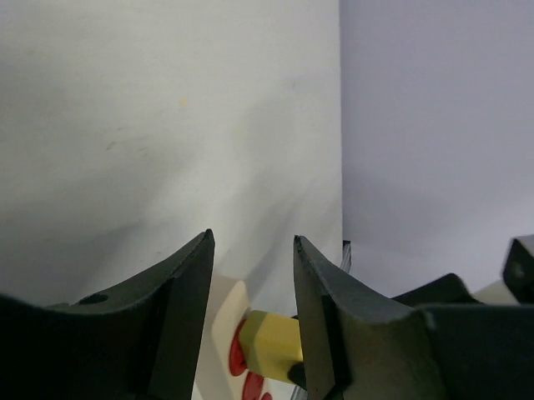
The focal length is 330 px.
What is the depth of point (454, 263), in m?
0.753
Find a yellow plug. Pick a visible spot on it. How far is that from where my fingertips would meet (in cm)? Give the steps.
Where the fingertips would meet: pixel (252, 241), depth ≈ 14.9 cm
Yellow plug: pixel (271, 342), depth ≈ 20.8 cm
Forward = object depth - fingertip depth = 20.8 - 14.9 = 5.9 cm
Right of the fingertips ≈ 1.0 cm
Down from the fingertips ≈ 7.2 cm
Straight-line distance = sqrt(forward^2 + right^2 + down^2) = sqrt(5.9^2 + 1.0^2 + 7.2^2) = 9.4 cm
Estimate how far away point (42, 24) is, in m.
0.121
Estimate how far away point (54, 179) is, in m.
0.128
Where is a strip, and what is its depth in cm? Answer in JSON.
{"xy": [224, 311], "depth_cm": 20.2}
